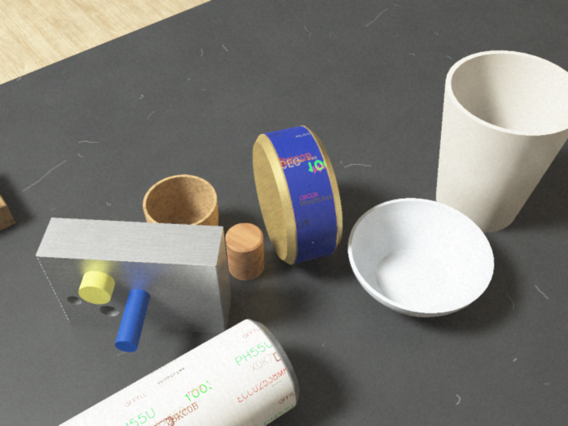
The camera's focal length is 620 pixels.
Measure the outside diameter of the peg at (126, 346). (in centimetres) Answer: 1.2
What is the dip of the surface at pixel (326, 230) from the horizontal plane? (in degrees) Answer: 78
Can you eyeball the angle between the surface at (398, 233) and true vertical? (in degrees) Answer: 39
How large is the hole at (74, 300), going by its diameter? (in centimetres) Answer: 0.9
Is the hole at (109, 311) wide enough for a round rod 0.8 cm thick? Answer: yes
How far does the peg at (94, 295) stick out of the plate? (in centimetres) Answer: 1.0
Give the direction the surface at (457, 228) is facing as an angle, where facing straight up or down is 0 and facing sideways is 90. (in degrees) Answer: 63
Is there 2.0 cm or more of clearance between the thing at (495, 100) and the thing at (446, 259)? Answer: no
